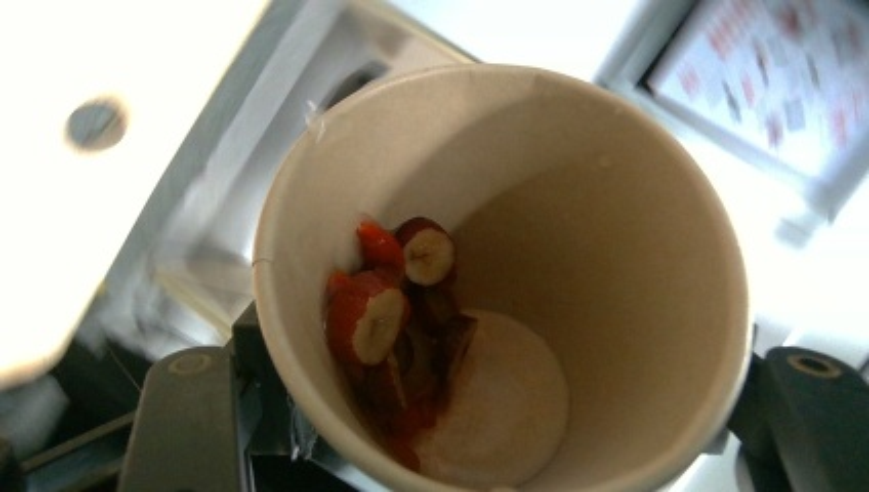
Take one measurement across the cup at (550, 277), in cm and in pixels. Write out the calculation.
Real size ~ 7.8 cm
Opposite edges: (255, 277), (745, 277)
Size in the image = 745 - 255 = 490 px
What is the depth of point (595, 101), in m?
0.093
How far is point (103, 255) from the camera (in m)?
0.406
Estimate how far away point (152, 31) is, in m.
0.327
